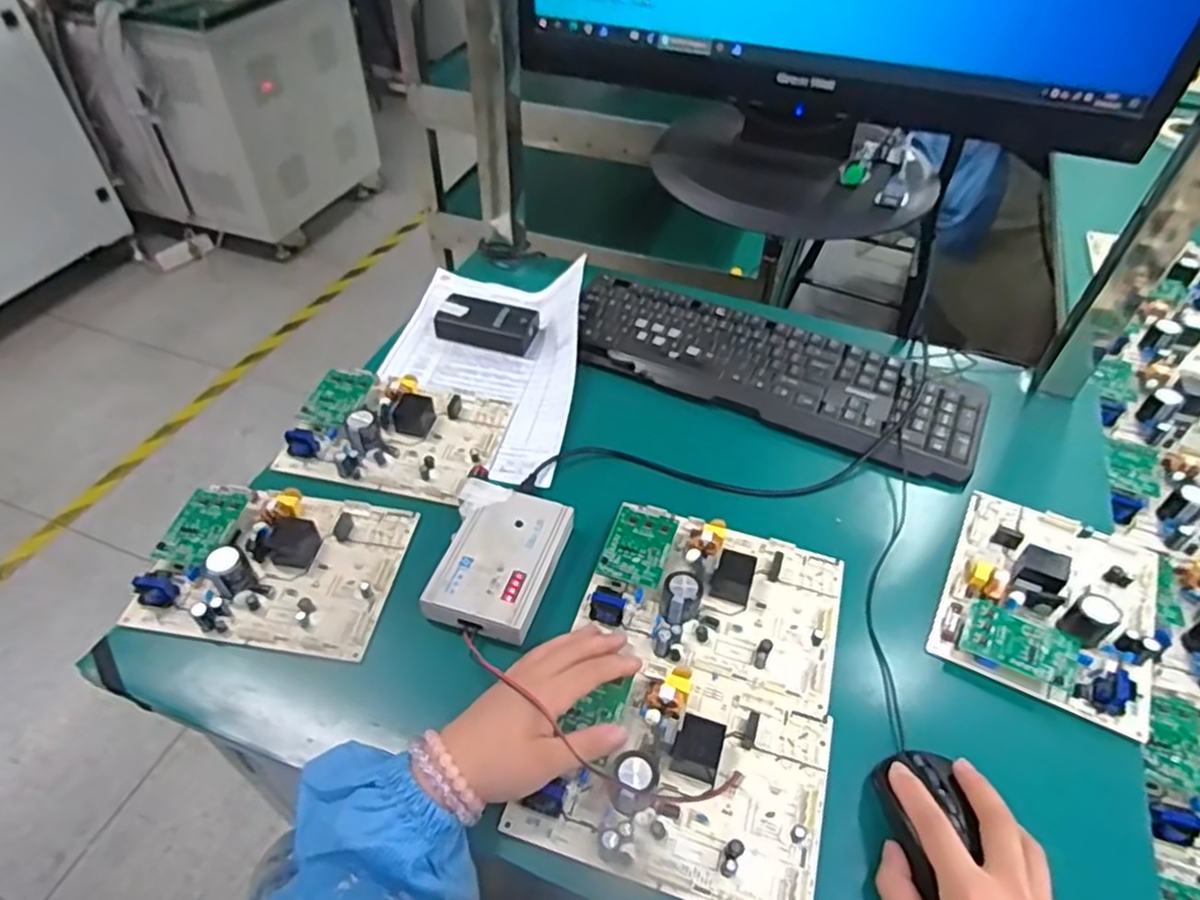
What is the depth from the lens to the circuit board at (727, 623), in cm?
52.7
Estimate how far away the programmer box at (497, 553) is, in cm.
54.6
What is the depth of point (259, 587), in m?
0.527
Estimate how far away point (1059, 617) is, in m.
0.517
